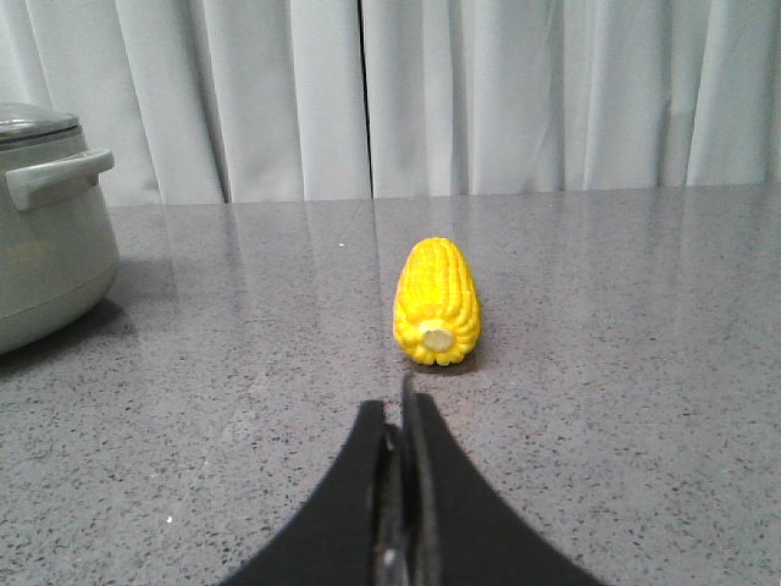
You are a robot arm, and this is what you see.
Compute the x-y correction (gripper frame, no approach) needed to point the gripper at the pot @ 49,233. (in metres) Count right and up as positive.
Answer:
(-0.220, -0.038)
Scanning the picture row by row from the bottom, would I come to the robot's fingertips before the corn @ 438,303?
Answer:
yes
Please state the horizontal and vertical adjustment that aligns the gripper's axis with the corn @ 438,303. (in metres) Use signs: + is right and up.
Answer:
(0.025, -0.061)
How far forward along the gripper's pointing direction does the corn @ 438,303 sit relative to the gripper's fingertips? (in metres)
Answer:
0.214
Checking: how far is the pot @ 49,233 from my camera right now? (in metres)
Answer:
0.387
